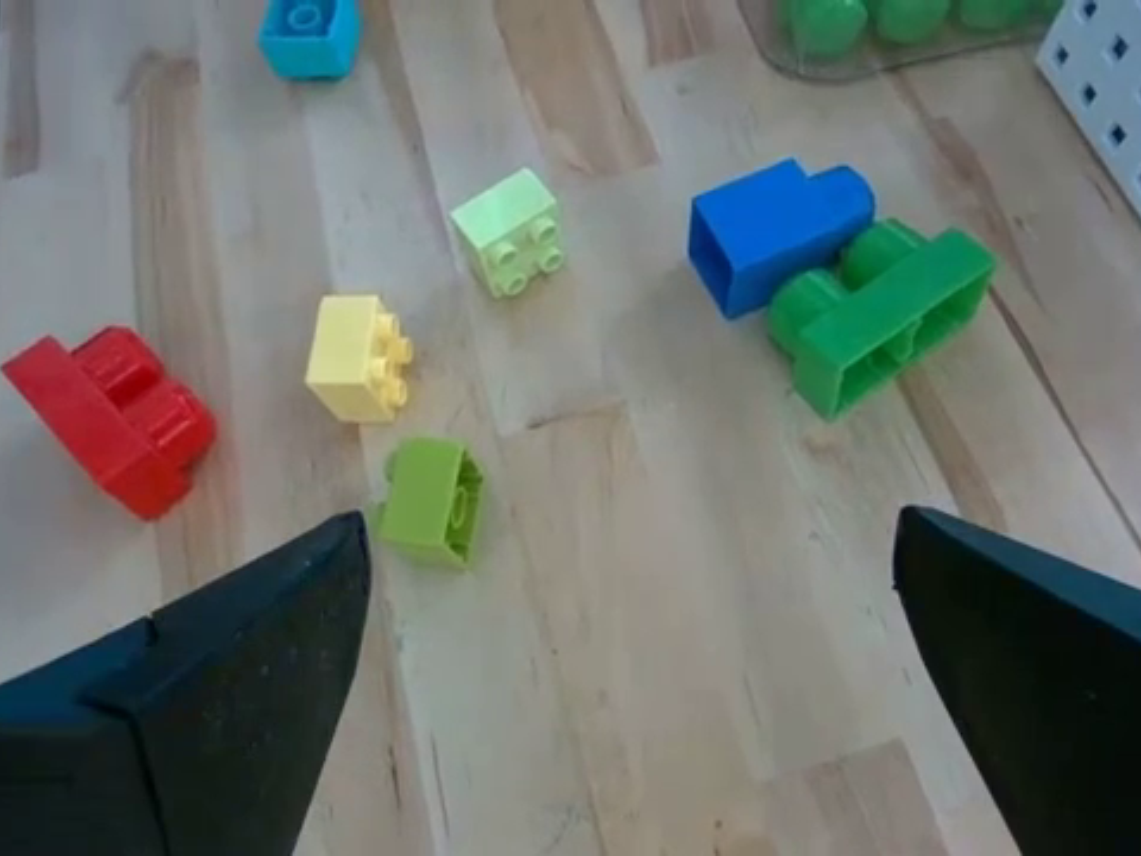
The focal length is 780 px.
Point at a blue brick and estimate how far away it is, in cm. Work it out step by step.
Pixel: (776, 222)
Edges: (754, 171), (803, 269)
Span in pixels = √((803 - 754)² + (269 - 171)²) = 110 px
Real span ≈ 3.6 cm
Depth = focal length × real span / span in pixels = 780 × 3.6 / 110 = 25.5 cm
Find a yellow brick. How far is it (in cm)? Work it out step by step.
Pixel: (362, 348)
Edges: (350, 419), (370, 294)
Span in pixels = √((370 - 350)² + (419 - 294)²) = 127 px
Real span ≈ 4.2 cm
Depth = focal length × real span / span in pixels = 780 × 4.2 / 127 = 25.8 cm
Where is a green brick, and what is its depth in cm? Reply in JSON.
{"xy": [431, 510], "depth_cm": 22.1}
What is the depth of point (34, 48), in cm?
36.2
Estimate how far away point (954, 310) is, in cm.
25.1
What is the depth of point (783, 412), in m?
0.26
